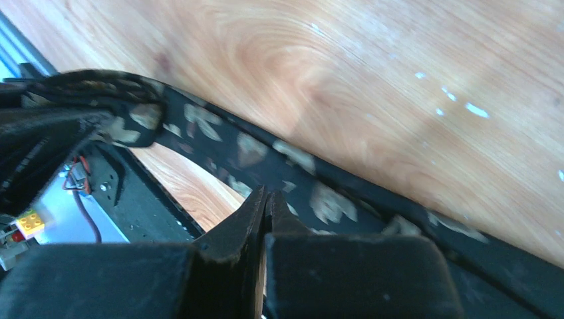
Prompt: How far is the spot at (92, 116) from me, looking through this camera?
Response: About 17.4 centimeters.

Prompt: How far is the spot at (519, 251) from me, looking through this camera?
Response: About 12.1 centimeters.

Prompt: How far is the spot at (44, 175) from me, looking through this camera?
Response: About 16.9 centimeters.

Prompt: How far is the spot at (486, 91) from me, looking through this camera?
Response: About 11.1 centimeters.

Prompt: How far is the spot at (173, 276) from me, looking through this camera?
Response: About 3.2 centimeters.

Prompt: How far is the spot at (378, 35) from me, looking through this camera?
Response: About 12.5 centimeters.

